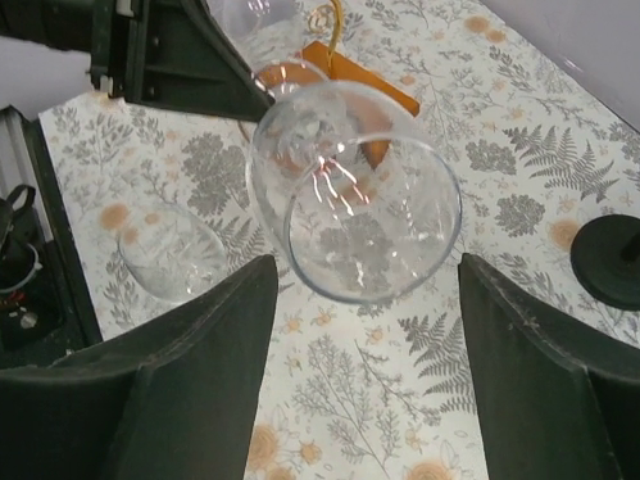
### How far ahead along the tool axis is the patterned cloth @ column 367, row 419 from the TCP? Reply in plain English.
The patterned cloth: 0.08 metres.

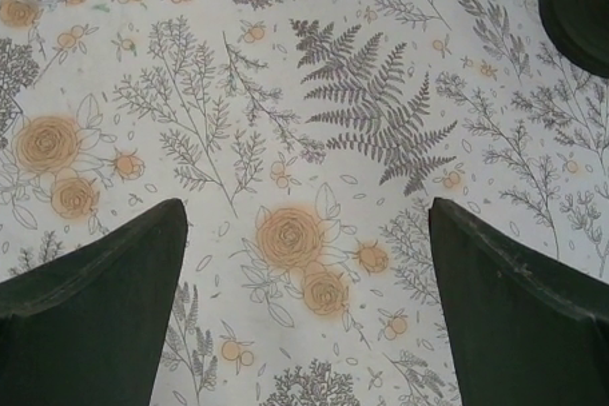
### How far ahead along the tool axis is the patterned cloth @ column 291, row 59 from the TCP? Reply in plain English.
The patterned cloth: 0.22 metres.

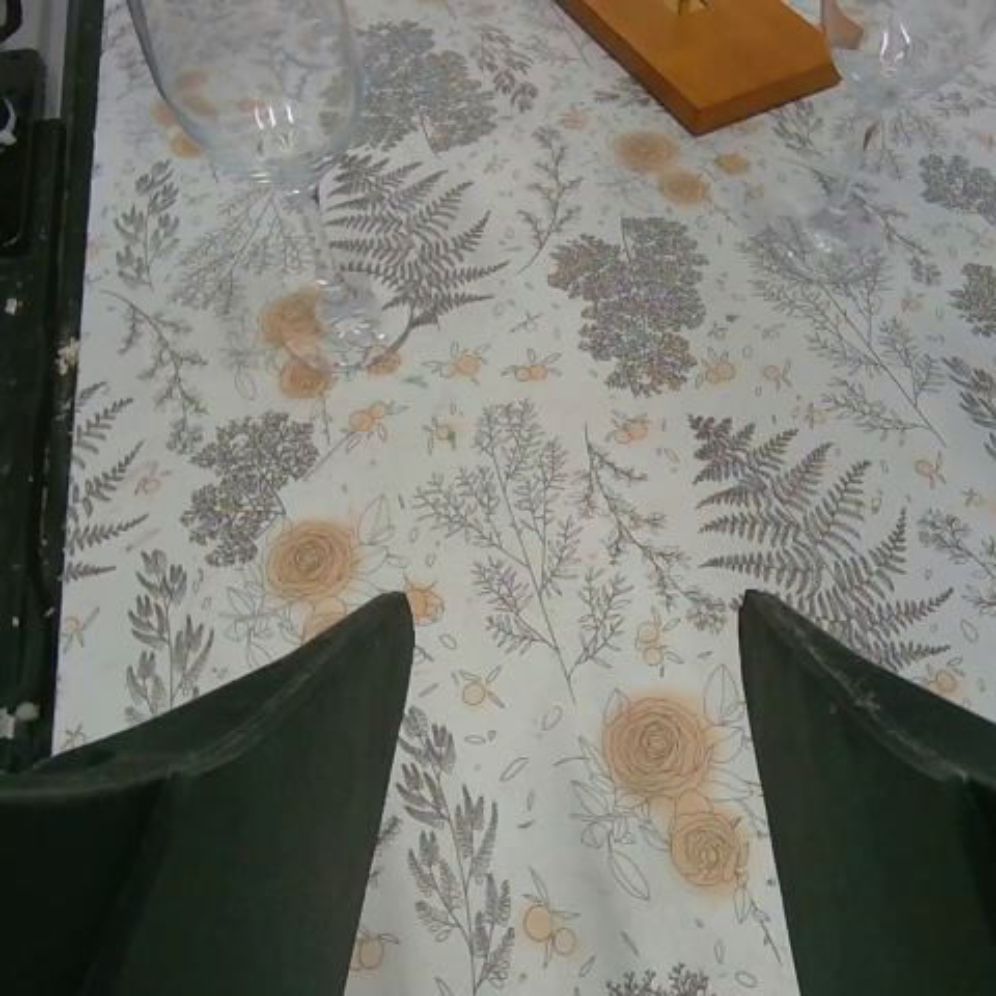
### How far ahead along the tool axis is the patterned cloth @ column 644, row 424 from the TCP? Reply in plain English.
The patterned cloth: 0.21 metres.

